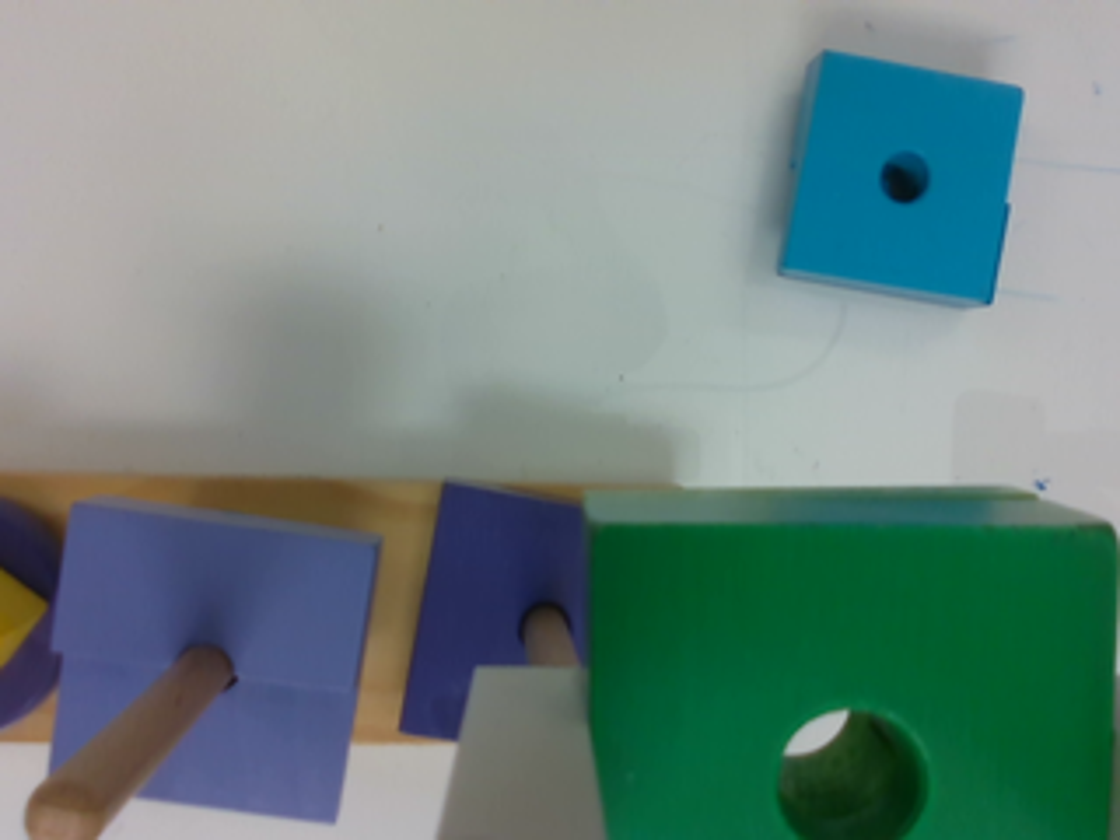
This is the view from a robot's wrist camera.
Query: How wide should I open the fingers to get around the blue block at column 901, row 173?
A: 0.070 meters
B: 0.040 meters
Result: A: 0.070 meters
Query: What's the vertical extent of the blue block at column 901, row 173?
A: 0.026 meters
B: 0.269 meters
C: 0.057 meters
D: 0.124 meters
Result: A: 0.026 meters
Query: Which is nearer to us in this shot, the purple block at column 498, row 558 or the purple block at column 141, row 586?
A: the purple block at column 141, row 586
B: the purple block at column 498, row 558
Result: A: the purple block at column 141, row 586
